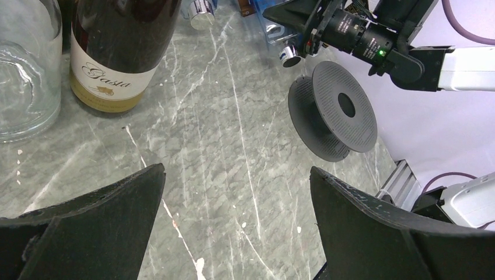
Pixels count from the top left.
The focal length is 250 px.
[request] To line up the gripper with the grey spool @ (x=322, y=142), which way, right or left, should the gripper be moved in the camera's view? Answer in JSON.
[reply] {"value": "right"}
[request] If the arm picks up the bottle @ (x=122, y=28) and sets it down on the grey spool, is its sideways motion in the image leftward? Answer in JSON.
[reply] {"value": "no"}
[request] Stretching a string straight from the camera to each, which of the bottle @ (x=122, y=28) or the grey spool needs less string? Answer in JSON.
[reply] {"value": "the bottle"}
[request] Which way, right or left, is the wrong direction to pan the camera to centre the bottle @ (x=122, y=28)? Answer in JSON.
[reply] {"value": "right"}
